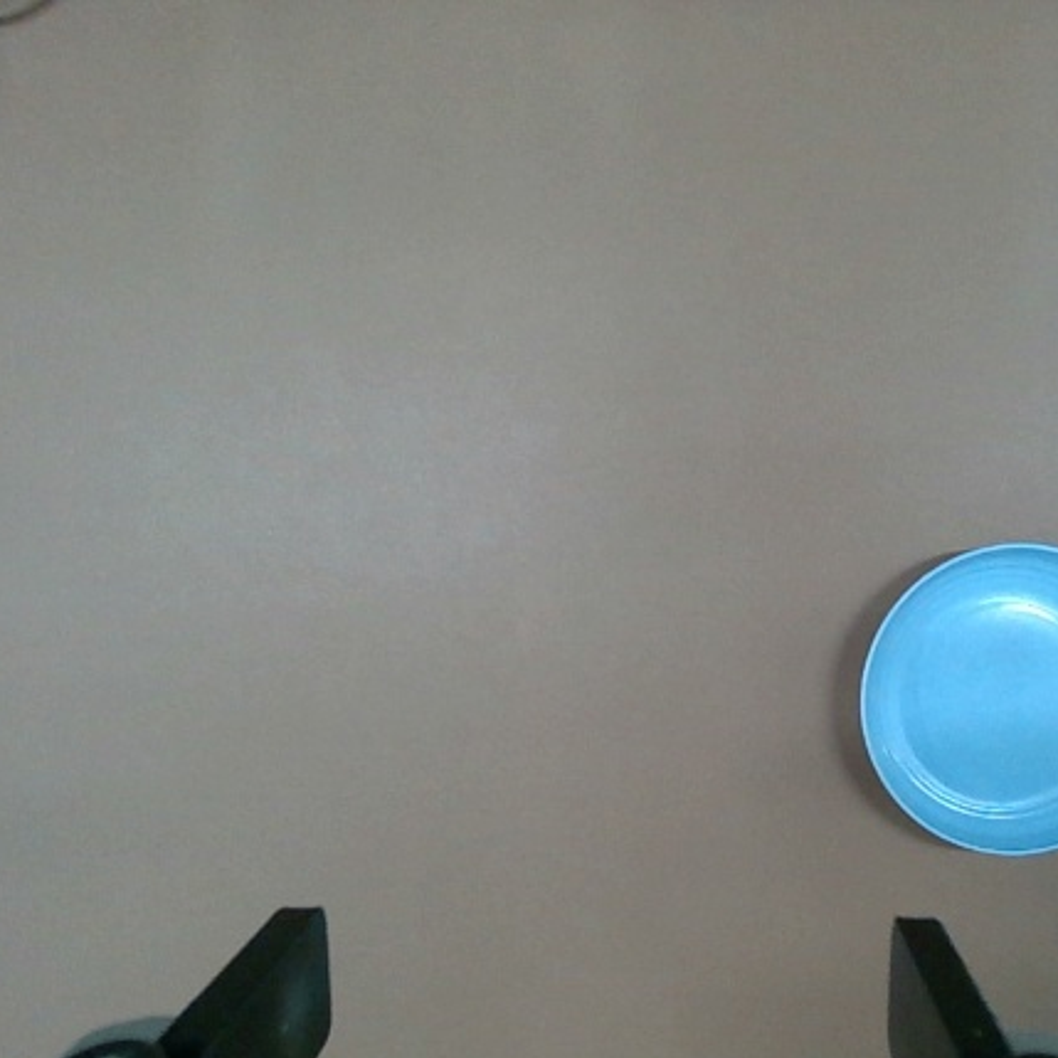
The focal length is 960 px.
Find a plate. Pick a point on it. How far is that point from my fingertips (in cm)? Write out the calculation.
Where the fingertips would meet: pixel (611, 964), depth ≈ 16.4 cm
Plate: pixel (1017, 679), depth ≈ 61.8 cm
Forward = object depth − fingertip depth = 61.8 − 16.4 = 45.4 cm
Right of the fingertips ≈ 23.4 cm
Down from the fingertips ≈ -1.2 cm
Total distance = √(forward² + right² + down²) = √(45.4² + 23.4² + (-1.2)²) = 51.1 cm
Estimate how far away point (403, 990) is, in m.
0.640
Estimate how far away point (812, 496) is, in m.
0.620
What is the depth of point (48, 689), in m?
0.630
